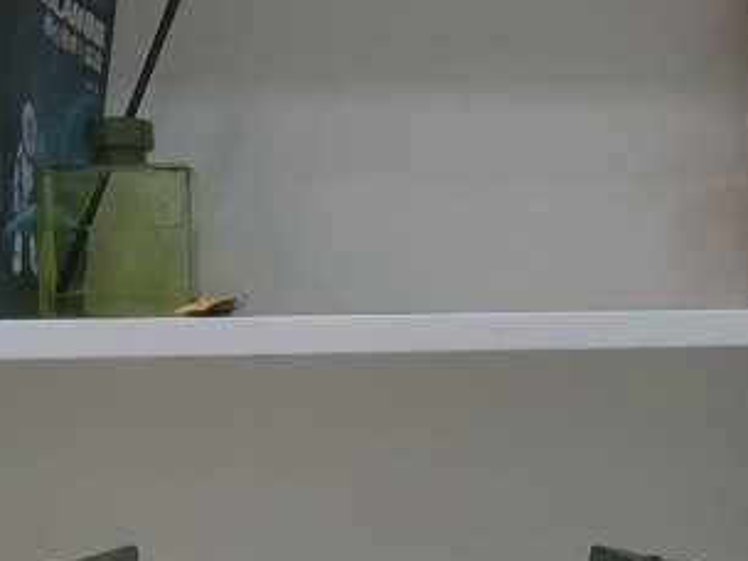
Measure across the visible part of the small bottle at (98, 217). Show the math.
True size ~ 8.7 cm
Edges: (40, 219), (190, 216)
Size in the image = sqrt((190 - 40)**2 + (219 - 216)**2) = 150 px
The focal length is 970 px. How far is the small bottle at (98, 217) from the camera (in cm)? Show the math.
Distance = focal length * true size / size in the image = 970 * 8.7 / 150 = 56.3 cm
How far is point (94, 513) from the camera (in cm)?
69.3
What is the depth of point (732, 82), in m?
0.73
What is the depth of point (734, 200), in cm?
73.4
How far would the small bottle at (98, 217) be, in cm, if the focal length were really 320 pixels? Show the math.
Distance = focal length * true size / size in the image = 320 * 8.7 / 150 = 18.6 cm
